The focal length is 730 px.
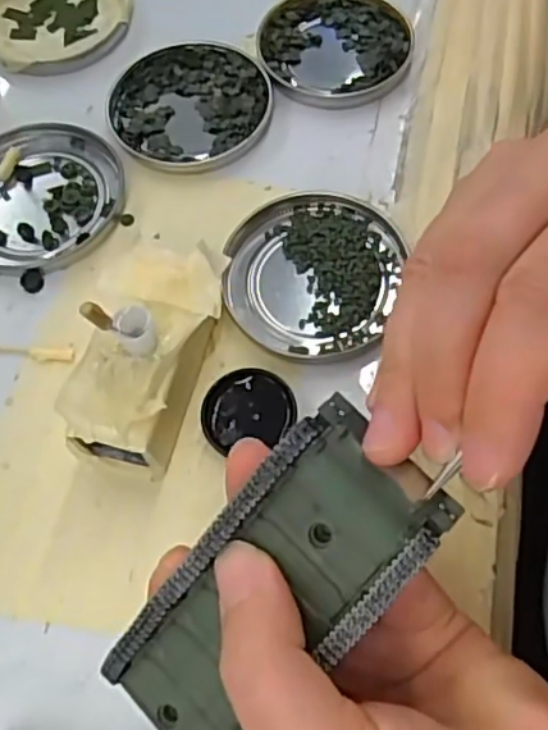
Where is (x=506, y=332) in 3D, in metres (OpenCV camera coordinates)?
(0.049, -0.007, 0.153)

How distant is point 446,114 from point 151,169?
143 millimetres

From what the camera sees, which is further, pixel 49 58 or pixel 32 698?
pixel 49 58

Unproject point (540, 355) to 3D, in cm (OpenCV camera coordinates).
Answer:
(5.6, -0.2, 15.0)

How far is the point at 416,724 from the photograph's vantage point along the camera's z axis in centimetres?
17.2

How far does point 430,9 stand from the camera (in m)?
0.373

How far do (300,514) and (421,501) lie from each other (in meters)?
0.030

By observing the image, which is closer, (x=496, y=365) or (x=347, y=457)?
(x=496, y=365)

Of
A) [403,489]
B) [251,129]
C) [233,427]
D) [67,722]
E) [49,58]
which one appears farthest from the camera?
[49,58]

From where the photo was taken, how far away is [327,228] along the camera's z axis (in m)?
0.316

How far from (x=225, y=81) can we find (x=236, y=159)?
50 millimetres

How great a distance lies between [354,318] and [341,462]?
0.127m

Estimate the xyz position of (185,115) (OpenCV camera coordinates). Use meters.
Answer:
(-0.045, -0.125, 0.356)

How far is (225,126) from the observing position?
0.346 meters

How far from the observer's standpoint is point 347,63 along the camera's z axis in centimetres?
36.2

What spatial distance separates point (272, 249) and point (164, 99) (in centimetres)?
10.6

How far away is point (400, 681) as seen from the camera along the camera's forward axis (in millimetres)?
208

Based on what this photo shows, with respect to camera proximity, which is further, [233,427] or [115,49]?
[115,49]

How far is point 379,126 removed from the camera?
34.5 centimetres

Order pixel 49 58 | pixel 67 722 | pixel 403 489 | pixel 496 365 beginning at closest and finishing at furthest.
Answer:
pixel 496 365 < pixel 403 489 < pixel 67 722 < pixel 49 58

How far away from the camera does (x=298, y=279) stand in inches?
12.38

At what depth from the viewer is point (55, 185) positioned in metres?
0.341

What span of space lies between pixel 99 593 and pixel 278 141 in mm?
209
